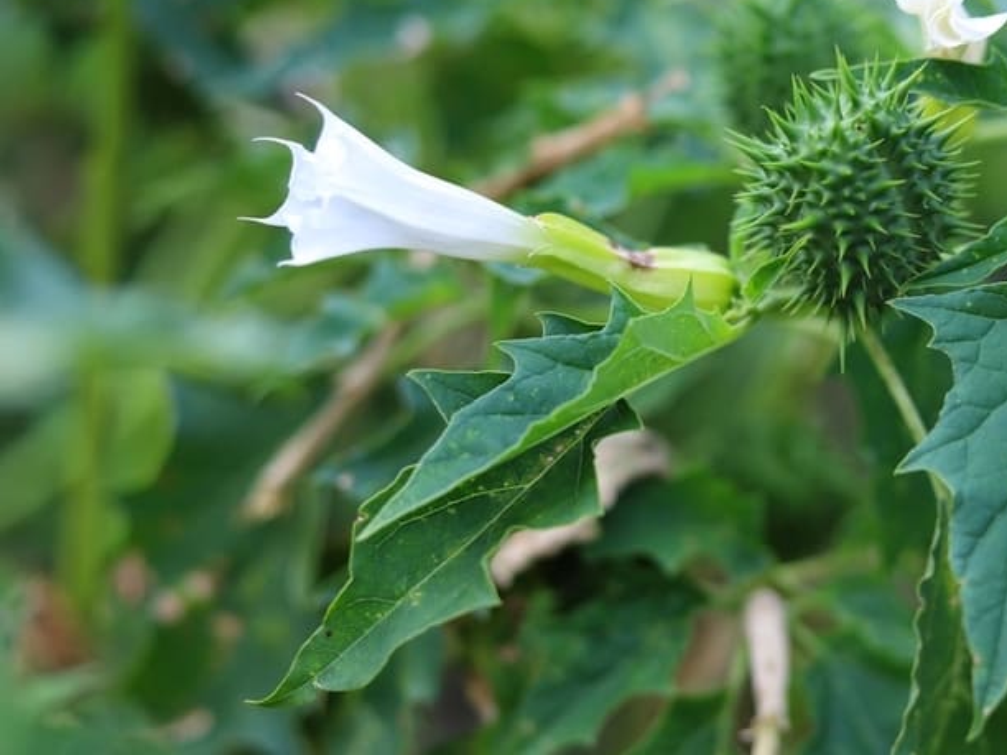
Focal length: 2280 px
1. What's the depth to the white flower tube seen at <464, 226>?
36.0 cm
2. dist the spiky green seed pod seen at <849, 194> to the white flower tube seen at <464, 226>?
6.1 cm
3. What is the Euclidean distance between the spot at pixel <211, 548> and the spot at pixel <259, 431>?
2.9 cm
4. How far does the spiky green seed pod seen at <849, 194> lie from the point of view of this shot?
35.8 cm
